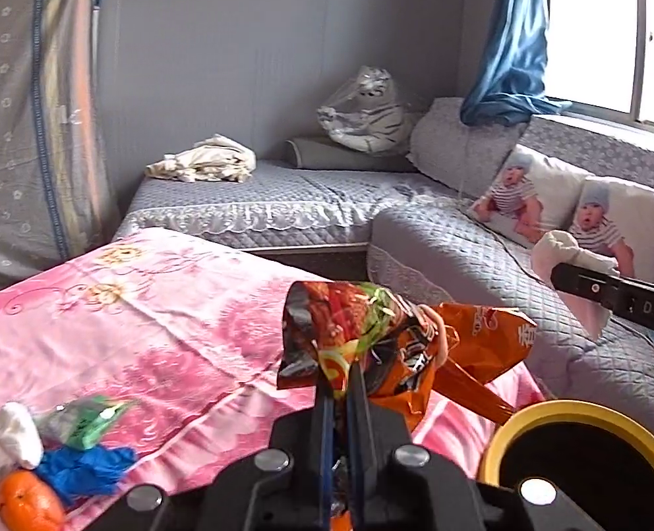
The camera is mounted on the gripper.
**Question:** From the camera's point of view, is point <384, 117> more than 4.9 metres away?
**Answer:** nope

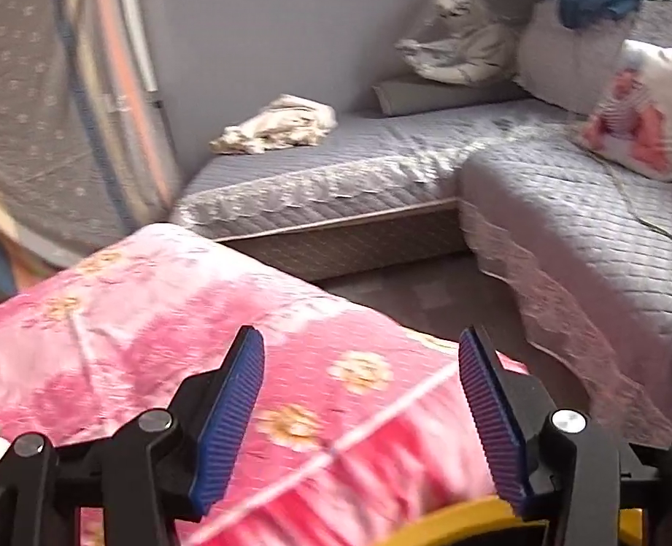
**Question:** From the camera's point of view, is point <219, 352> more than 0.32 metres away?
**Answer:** yep

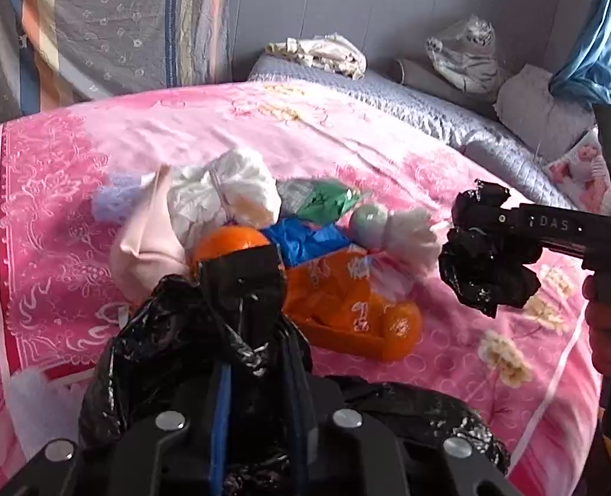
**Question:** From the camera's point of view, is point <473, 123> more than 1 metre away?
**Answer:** yep

